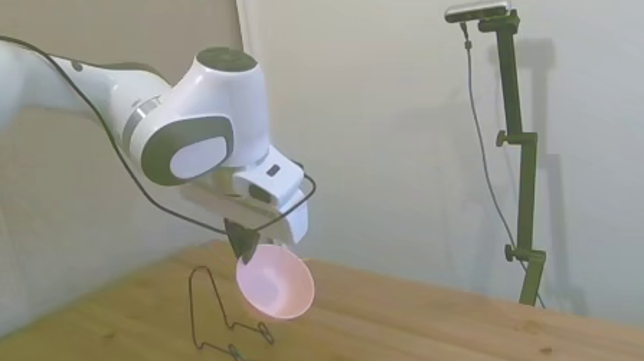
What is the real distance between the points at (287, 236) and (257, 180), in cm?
9.6
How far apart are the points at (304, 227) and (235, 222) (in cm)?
10.9
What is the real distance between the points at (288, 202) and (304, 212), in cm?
3.6
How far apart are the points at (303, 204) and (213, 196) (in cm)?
13.1
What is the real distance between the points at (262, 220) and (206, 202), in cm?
9.5
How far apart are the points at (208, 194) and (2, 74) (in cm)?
36.1
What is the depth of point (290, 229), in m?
0.73
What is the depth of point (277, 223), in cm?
74.4
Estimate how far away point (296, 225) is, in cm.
73.2
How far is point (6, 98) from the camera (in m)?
0.47
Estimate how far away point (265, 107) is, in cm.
67.2
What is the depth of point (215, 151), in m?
0.63
